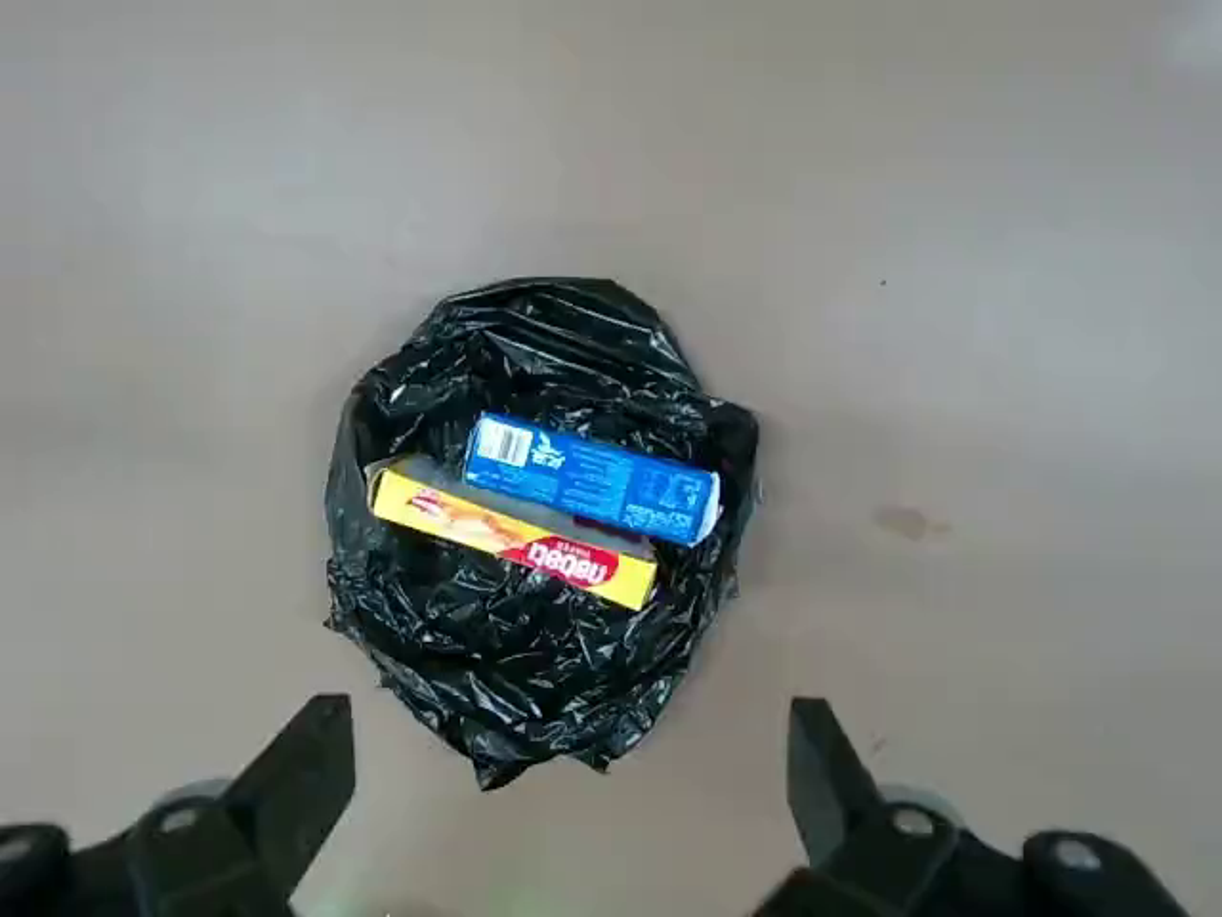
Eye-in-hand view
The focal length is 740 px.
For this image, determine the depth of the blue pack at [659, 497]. 21.3 inches
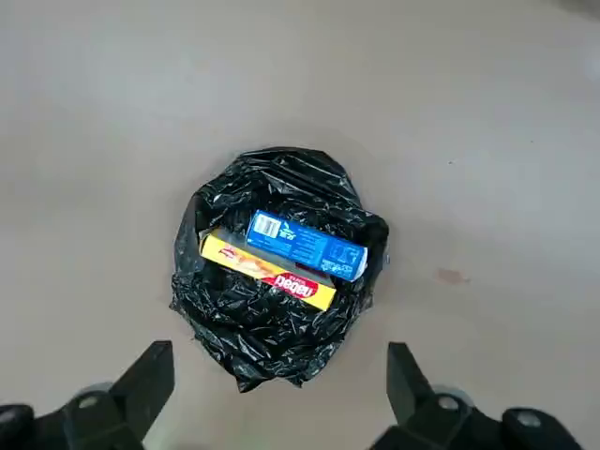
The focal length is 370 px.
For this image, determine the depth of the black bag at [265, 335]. 24.7 inches
